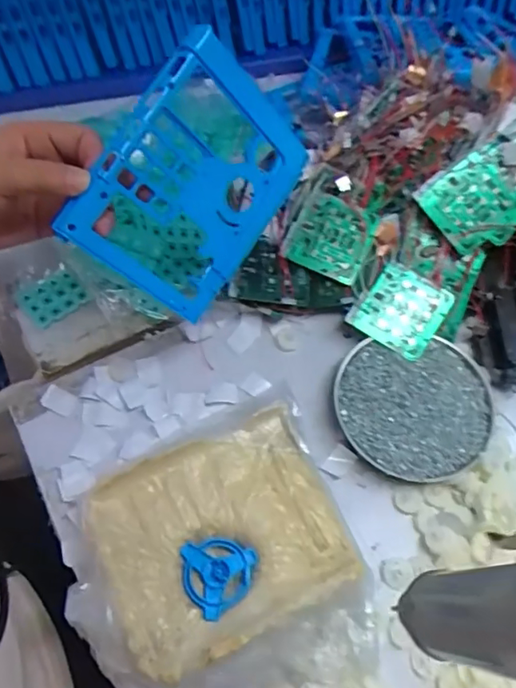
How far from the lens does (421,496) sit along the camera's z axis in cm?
45.1

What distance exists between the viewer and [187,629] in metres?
0.389

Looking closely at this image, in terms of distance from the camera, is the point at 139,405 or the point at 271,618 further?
the point at 139,405

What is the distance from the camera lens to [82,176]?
1.101ft

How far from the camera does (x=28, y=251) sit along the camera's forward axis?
0.498 m

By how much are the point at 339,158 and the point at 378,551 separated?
35.1 centimetres

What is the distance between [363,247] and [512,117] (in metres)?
0.169

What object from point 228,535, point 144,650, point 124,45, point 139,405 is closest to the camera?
point 144,650

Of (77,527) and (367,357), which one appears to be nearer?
(77,527)

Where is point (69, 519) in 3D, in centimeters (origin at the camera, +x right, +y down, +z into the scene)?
(-15.2, 14.2, 43.9)

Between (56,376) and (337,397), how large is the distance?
0.830 feet

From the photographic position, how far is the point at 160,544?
412 millimetres

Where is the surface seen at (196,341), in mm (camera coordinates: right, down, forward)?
(-58, -3, 518)

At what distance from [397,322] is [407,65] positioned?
27.1 centimetres

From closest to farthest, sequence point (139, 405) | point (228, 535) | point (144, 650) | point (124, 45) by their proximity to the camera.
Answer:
point (144, 650) < point (228, 535) < point (139, 405) < point (124, 45)

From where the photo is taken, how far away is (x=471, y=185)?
0.482 m

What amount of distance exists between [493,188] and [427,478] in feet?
0.857

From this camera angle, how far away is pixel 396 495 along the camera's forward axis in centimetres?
45.8

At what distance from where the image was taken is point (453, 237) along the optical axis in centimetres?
49.3

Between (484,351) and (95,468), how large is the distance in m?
0.364

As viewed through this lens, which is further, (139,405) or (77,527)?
(139,405)

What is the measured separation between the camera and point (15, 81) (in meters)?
0.618

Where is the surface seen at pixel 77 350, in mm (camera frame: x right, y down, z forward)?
(-163, 6, 492)
